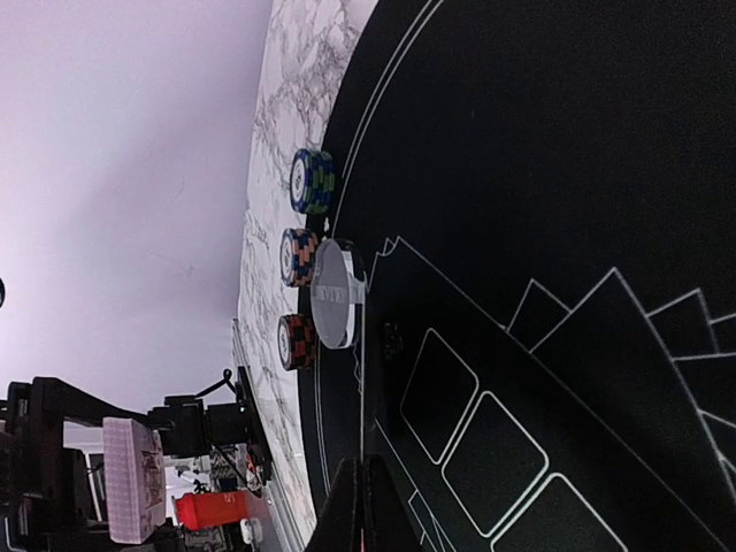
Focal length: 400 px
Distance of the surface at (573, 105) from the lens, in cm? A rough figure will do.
8 centimetres

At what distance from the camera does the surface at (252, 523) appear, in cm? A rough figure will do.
69 centimetres

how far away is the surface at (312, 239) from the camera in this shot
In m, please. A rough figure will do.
0.26 metres

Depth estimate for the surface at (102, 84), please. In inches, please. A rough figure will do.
18 inches

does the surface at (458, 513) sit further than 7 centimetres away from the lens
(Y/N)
Y

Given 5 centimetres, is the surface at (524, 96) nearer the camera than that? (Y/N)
N

